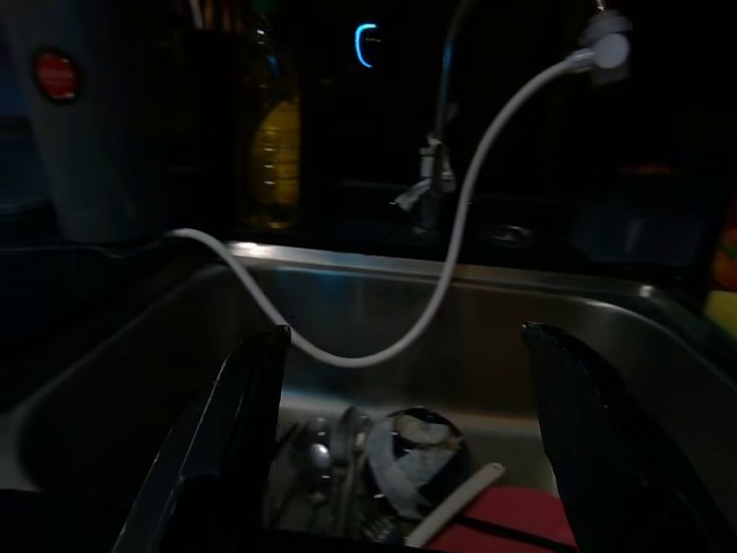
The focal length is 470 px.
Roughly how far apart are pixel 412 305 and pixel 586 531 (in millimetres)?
472

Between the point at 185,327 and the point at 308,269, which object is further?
the point at 308,269

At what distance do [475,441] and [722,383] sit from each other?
26.0cm

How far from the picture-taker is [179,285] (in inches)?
18.56

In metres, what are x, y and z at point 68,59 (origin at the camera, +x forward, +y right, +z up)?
(0.405, -0.263, 0.182)

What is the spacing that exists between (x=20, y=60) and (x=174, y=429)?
1.589 ft

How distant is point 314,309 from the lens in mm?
557

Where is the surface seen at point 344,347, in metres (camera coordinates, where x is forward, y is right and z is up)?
(0.570, -0.030, -0.097)

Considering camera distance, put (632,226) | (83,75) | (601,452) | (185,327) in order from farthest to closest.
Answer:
1. (632,226)
2. (185,327)
3. (83,75)
4. (601,452)

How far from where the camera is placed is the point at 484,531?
43.5 cm

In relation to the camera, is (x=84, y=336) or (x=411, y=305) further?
(x=411, y=305)

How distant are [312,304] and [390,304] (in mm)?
93

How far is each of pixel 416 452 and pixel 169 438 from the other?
437 mm

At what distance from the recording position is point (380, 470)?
471 mm

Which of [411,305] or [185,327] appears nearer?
[185,327]

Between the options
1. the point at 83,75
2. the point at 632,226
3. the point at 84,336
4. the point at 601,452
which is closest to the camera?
the point at 601,452

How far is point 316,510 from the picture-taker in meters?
0.452

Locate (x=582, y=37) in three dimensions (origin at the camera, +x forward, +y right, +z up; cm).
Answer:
(42.7, 19.6, 21.2)

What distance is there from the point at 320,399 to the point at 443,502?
20.3cm

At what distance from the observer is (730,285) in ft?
1.534

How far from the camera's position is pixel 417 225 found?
22.92 inches

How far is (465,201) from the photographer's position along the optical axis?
50.9cm

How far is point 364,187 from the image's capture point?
2.037 ft
